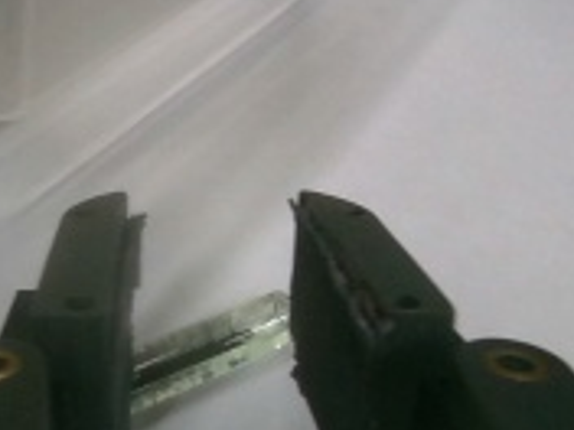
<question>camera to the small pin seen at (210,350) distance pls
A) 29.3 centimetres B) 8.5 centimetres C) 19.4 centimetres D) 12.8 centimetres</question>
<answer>D)</answer>
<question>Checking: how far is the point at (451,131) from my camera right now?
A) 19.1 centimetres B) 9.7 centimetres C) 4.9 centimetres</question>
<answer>A)</answer>
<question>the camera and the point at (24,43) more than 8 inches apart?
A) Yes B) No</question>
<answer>B)</answer>
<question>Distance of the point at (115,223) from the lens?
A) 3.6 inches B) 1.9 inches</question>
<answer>A)</answer>
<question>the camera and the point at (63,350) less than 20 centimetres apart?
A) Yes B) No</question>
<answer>A)</answer>
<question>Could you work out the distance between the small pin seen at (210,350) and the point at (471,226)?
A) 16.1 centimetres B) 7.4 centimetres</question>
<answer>B)</answer>
